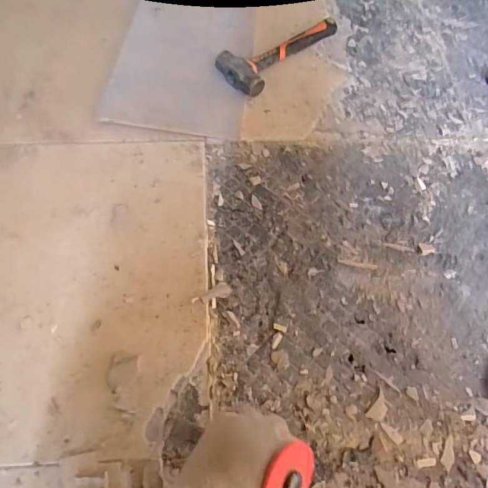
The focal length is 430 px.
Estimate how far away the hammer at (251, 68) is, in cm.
84.8
